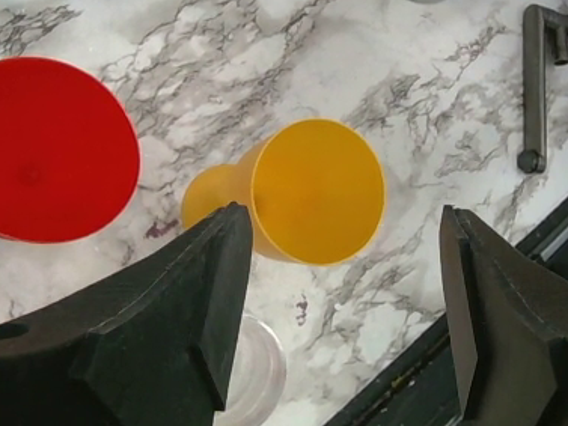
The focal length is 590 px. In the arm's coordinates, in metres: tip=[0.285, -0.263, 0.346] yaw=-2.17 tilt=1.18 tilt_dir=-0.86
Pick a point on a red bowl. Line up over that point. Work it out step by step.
Red bowl: at (32, 143)
Going straight down, the gripper lands at: (119, 261)
Error right in the picture ≈ -0.066 m
Error up in the picture ≈ 0.053 m
Picture right, in the arm's axes = (cos(yaw), sin(yaw)) = (cos(-2.17), sin(-2.17)) = (-0.564, -0.826)
Picture up, in the arm's axes = (-sin(yaw), cos(yaw)) = (0.826, -0.564)
Move = error right · picture right + error up · picture up = -0.066 · (-0.564, -0.826) + 0.053 · (0.826, -0.564) = (0.081, 0.025) m
Target = tip + move = (0.285, -0.263) + (0.081, 0.025) = (0.366, -0.238) m
Distance to move = √(0.081² + 0.025²) = 0.085 m
Lined up before moving (within 0.02 m)? 0.085 ≥ 0.02, so no
